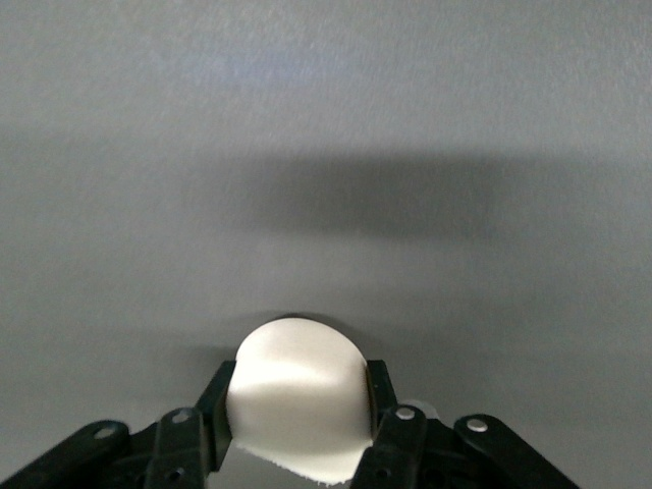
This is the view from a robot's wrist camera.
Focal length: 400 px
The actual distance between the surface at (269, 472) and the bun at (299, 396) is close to 0.082 m.
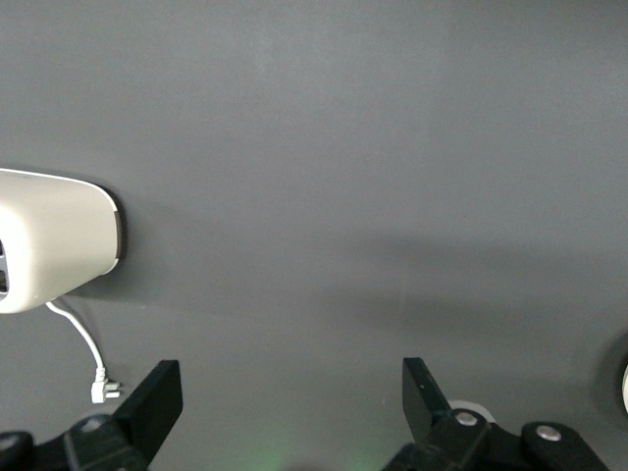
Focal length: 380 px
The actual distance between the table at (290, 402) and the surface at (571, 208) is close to 0.474 m.
